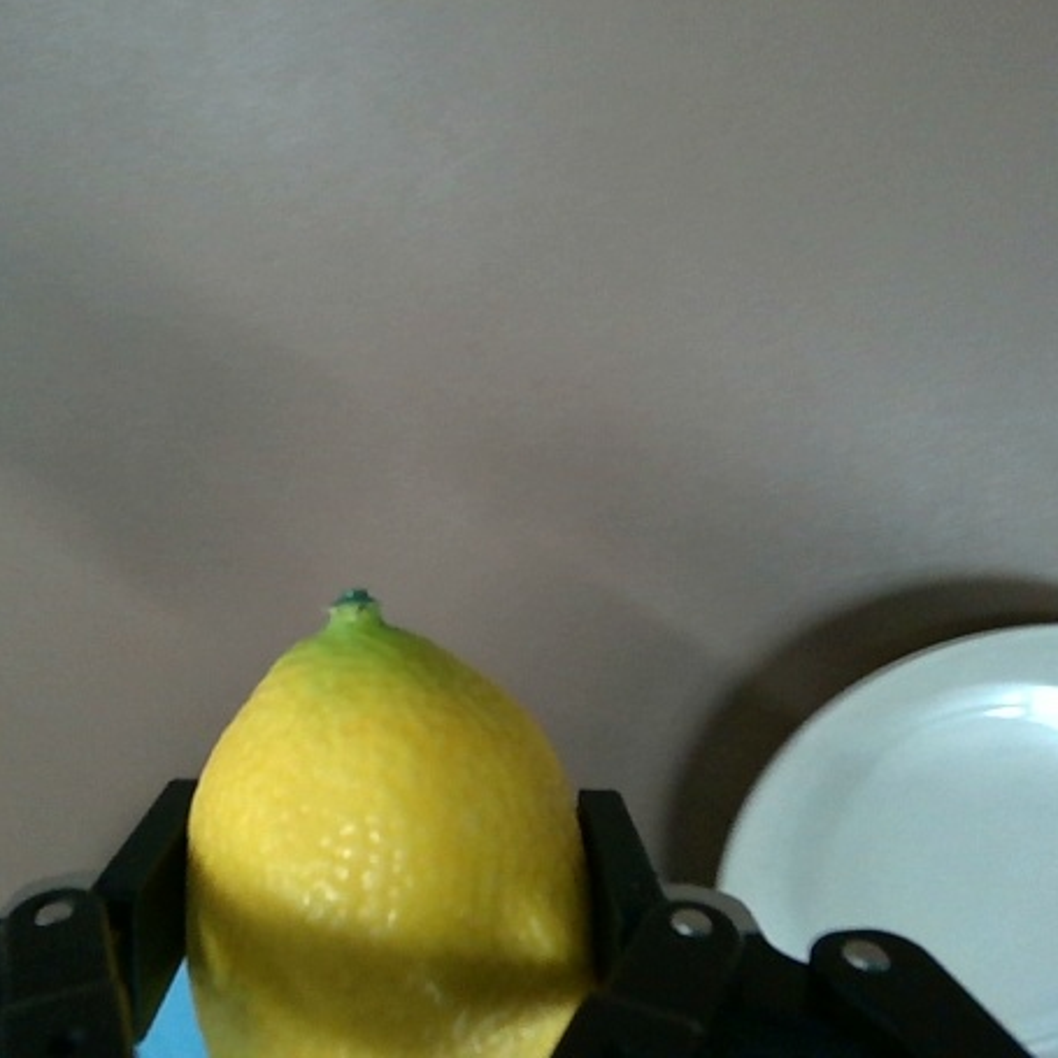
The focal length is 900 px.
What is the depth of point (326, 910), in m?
0.120
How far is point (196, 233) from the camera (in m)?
0.276
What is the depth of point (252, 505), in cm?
29.6
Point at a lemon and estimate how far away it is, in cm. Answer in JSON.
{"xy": [389, 894], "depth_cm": 12.1}
